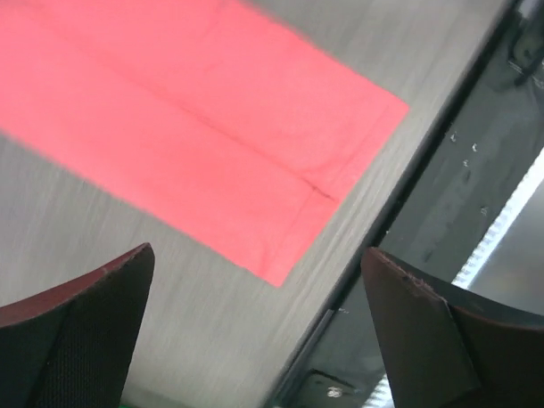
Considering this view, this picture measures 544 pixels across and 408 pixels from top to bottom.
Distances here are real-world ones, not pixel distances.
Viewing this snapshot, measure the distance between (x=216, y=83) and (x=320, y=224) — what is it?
0.186 metres

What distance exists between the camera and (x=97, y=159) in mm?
362

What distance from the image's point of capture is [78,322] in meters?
0.086

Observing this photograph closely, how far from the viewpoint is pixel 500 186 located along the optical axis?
1.289 ft

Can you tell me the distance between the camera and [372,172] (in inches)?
15.10

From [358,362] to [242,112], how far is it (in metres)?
0.330

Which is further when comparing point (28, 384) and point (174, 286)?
point (174, 286)

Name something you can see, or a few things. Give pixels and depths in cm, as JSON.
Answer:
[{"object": "hem", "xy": [334, 183], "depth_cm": 38.4}]

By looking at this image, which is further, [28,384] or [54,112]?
[54,112]

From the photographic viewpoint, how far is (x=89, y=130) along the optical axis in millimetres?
355

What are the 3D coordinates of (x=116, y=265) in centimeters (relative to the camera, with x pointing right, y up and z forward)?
(-5.3, -2.1, 11.8)

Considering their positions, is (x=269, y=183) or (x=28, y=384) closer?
(x=28, y=384)

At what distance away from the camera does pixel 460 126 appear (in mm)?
376

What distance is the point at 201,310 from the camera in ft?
1.335

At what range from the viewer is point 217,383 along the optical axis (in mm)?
430

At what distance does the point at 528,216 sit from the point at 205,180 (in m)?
0.371

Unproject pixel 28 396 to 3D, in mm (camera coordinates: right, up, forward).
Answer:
(-48, -39, 68)

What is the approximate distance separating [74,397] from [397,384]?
9.5 centimetres
